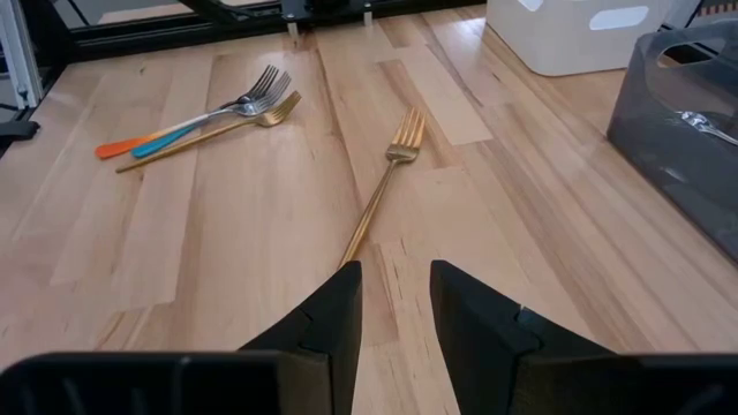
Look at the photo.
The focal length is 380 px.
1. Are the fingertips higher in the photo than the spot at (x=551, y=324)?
Yes.
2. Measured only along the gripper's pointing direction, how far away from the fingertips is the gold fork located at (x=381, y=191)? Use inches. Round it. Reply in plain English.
Close to 8 inches.
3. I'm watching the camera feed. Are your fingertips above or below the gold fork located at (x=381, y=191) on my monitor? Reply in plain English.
In the 2D image, the fingertips are below the gold fork located at (x=381, y=191).
